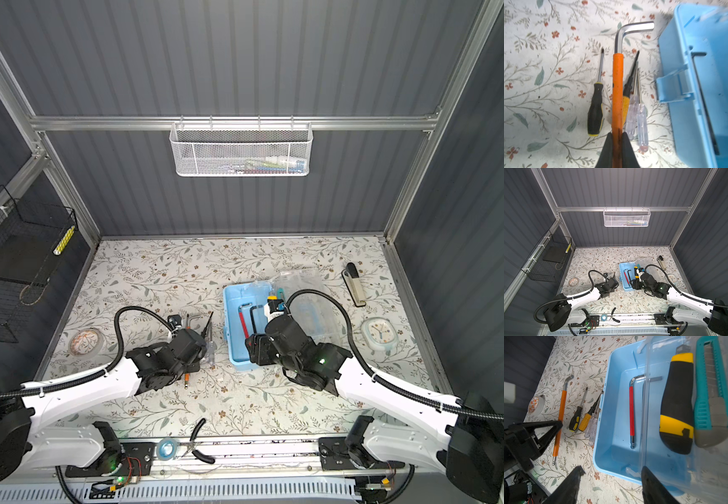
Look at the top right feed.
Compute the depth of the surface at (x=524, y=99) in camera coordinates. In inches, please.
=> Around 6.6 inches
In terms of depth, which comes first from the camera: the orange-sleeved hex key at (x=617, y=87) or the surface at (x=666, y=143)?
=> The orange-sleeved hex key at (x=617, y=87)
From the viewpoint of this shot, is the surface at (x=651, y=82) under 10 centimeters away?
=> No
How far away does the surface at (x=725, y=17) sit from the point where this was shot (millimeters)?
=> Around 177 millimeters
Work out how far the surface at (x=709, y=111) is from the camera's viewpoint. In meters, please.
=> Around 0.199 meters
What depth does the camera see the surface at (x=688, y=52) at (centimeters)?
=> Around 14.1 centimeters
